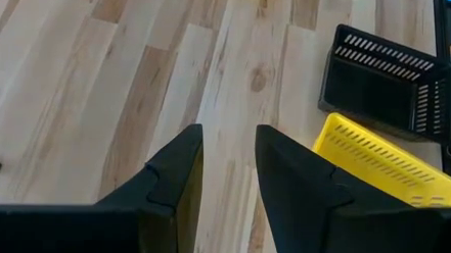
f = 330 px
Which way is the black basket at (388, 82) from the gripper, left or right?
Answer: right
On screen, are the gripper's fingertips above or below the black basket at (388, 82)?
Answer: below
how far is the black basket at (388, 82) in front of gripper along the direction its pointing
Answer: 33.2 cm
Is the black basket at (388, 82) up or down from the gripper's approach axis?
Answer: down
